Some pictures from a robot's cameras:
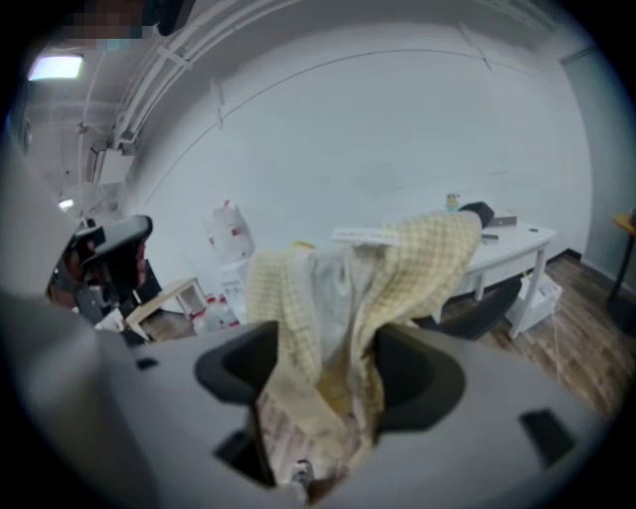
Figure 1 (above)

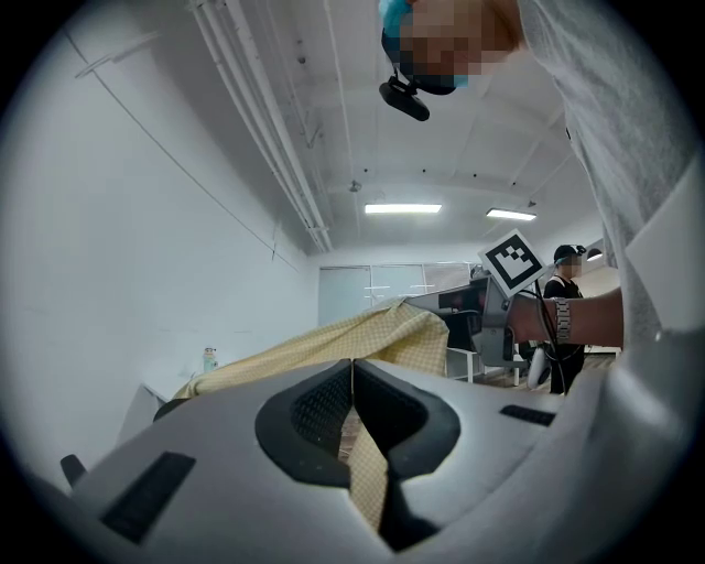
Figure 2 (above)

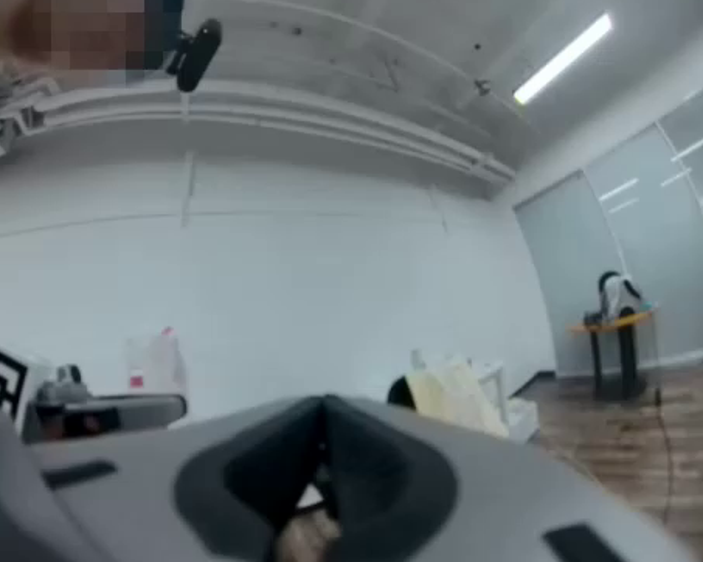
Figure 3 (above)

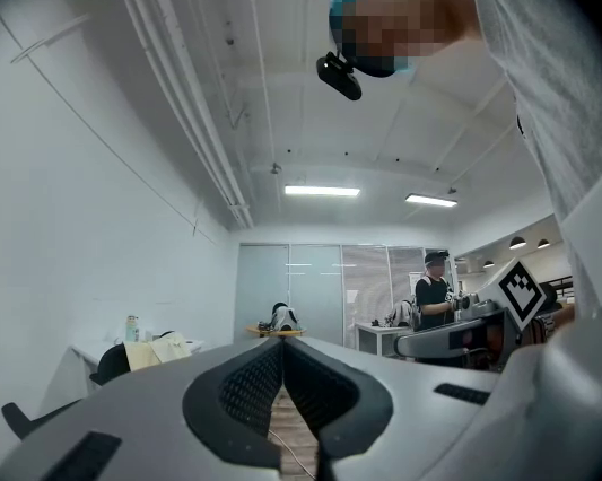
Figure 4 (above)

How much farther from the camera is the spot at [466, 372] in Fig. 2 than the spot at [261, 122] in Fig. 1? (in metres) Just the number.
1.730
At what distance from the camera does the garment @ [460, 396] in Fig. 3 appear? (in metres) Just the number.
0.633
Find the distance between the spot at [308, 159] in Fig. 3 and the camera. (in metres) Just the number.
1.978
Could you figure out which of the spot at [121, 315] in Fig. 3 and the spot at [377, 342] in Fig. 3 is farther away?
spot at [377, 342] in Fig. 3
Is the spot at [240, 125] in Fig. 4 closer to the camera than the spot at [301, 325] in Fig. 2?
yep
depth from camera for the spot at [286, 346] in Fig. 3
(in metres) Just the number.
1.431
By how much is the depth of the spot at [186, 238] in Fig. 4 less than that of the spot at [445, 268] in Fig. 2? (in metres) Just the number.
1.356
